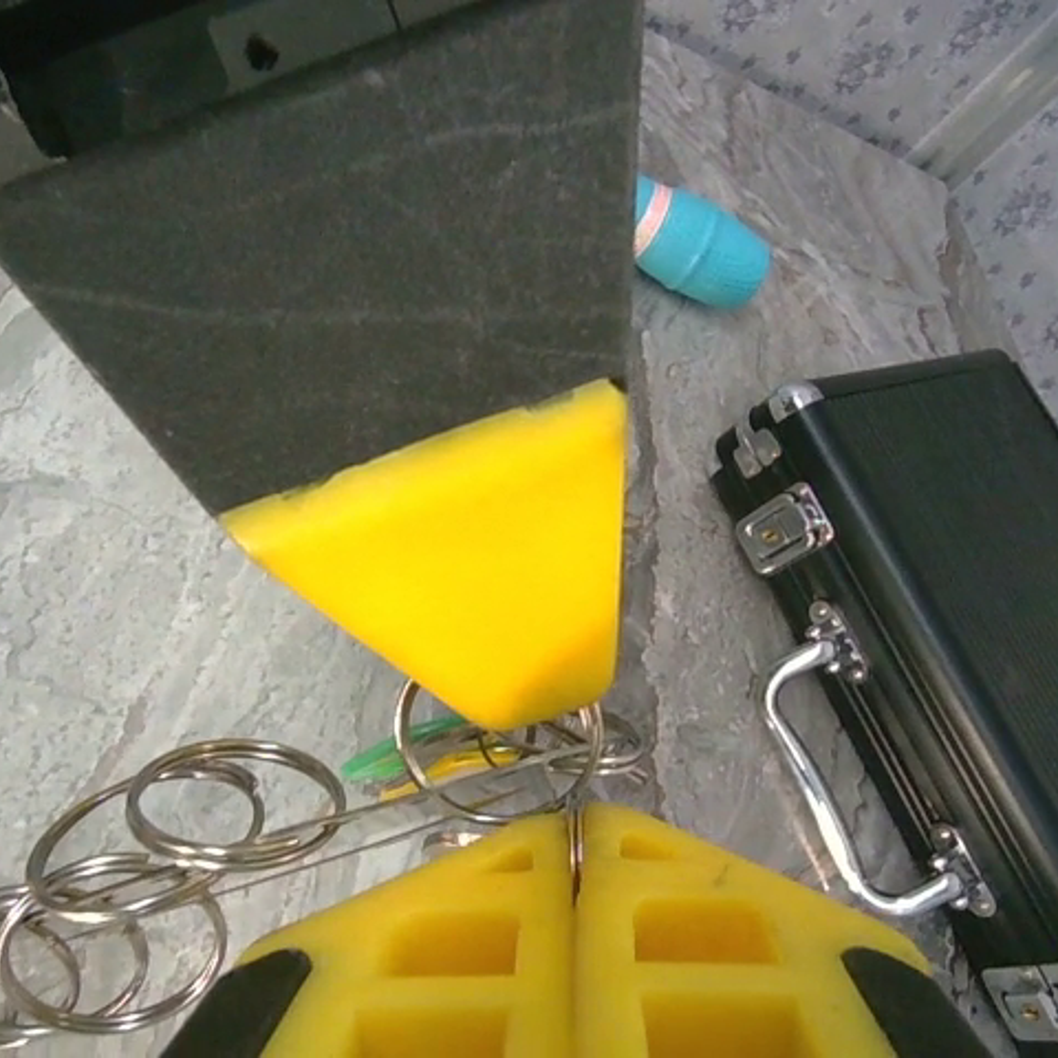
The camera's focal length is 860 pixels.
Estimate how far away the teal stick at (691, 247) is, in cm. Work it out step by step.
Actual size ≈ 4.5 cm
Edge pixels: (670, 290), (714, 203)
Apparent size = √((714 − 670)² + (290 − 203)²) = 97 px
Depth = focal length × actual size / apparent size = 860 × 4.5 / 97 = 39.9 cm
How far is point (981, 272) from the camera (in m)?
0.673
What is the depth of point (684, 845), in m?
0.082
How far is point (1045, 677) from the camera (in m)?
0.339
